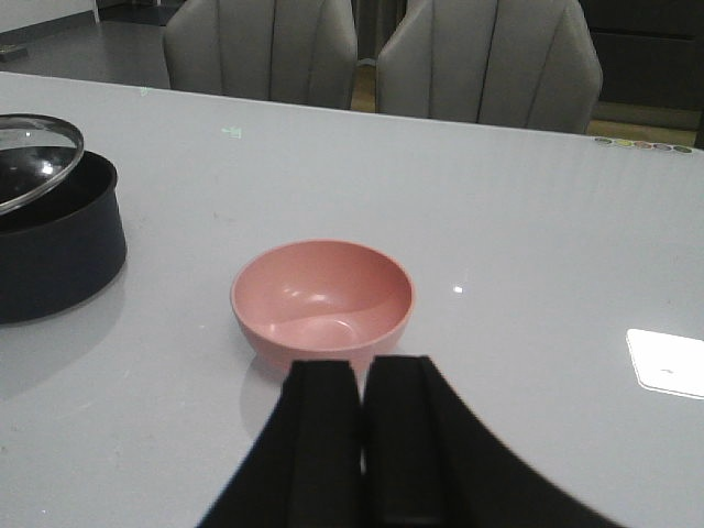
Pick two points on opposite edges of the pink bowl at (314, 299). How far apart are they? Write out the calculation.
True size ~ 12.9 cm
Opposite edges: (232, 303), (411, 306)
Apparent size = sqrt((411 - 232)**2 + (306 - 303)**2) = 179 px
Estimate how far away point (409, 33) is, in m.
1.201
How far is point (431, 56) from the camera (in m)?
1.241
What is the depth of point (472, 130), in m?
0.859
